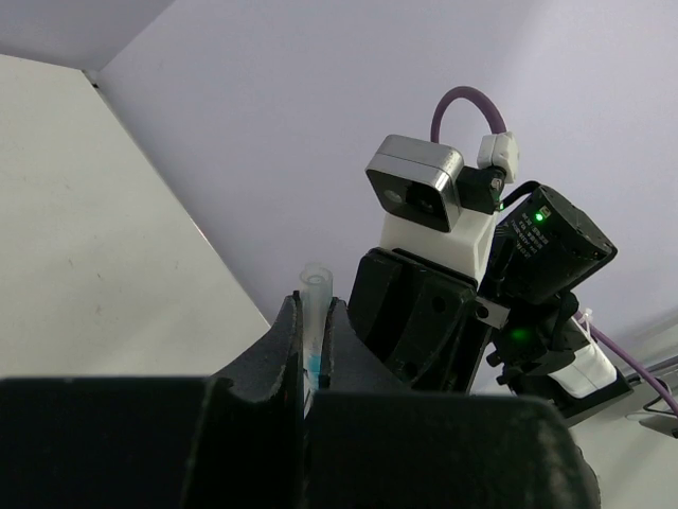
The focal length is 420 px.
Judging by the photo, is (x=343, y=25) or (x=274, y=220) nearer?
(x=343, y=25)

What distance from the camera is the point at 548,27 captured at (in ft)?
2.182

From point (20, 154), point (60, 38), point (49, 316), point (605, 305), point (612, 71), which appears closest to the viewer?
point (49, 316)

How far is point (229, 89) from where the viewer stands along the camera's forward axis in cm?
74.1

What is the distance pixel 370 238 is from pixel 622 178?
0.456m

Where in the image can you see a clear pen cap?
[314, 288]

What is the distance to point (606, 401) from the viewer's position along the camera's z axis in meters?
0.461

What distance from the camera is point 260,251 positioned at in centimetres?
82.2

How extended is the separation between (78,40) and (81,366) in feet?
1.732

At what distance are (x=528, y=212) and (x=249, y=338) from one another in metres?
0.572

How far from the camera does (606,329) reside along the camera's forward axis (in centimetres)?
80.4

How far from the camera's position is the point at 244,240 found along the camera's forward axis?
2.685ft

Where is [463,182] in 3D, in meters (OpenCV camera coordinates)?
(0.057, -0.033, 0.186)

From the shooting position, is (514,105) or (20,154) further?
(514,105)

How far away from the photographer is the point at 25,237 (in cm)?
44.6

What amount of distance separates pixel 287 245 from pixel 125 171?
0.308m

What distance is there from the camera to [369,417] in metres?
0.032

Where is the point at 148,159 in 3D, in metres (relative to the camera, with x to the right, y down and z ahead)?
(-0.355, -0.184, 0.775)
